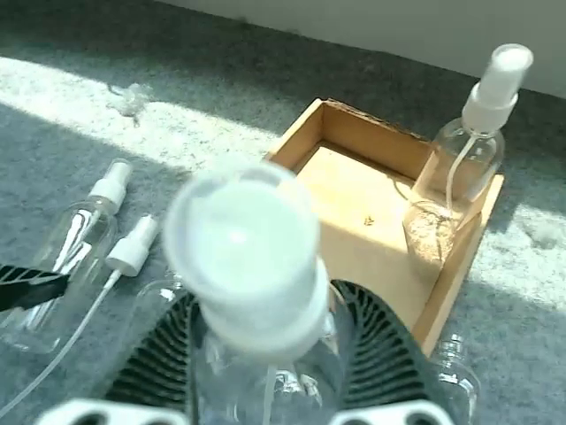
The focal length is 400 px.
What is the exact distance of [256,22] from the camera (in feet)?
1.490

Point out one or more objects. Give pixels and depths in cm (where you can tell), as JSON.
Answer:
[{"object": "topped bottle", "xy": [455, 163], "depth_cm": 23.6}, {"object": "cardboard box", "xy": [367, 141], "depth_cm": 32.9}, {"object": "clear bottle", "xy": [257, 373]}]

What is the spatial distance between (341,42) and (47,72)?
1.003 feet

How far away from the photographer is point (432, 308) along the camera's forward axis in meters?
0.246

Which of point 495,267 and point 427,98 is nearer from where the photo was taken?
point 495,267

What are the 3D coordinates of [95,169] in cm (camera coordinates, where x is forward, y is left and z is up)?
(33.3, 16.5, 3.6)

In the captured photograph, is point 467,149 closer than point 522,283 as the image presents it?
Yes

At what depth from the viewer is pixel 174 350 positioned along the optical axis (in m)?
0.093

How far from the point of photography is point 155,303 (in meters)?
0.268

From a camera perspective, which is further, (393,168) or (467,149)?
(393,168)

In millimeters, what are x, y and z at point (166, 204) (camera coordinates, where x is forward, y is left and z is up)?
(314, 100, 7)

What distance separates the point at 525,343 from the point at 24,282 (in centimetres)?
28.0

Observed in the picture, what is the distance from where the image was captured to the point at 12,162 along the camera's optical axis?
0.336m

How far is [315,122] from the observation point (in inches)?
12.97

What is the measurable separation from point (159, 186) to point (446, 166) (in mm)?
217

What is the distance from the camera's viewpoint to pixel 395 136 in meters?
0.312

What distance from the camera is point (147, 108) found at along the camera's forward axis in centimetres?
37.5

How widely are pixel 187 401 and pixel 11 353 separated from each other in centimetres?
23.1
